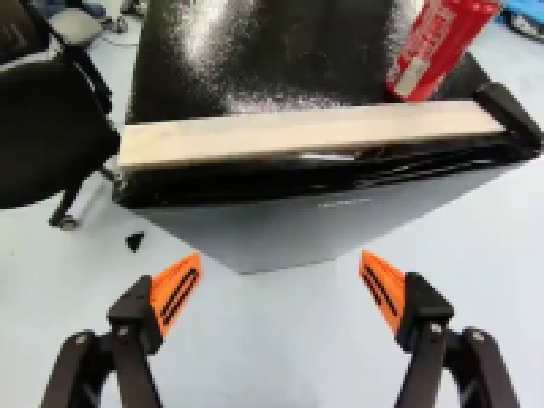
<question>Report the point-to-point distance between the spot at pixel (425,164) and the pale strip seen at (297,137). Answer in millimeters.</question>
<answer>142</answer>
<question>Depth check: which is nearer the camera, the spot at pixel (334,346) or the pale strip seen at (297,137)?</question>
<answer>pale strip seen at (297,137)</answer>
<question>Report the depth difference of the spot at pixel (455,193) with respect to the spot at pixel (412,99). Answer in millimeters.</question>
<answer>66</answer>
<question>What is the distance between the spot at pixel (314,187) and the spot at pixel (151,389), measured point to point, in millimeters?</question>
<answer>184</answer>
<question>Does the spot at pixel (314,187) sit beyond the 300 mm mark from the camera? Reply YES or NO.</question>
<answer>NO</answer>
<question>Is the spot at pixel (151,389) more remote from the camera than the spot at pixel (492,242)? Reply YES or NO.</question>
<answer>NO</answer>
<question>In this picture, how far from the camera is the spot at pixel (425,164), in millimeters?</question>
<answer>218</answer>
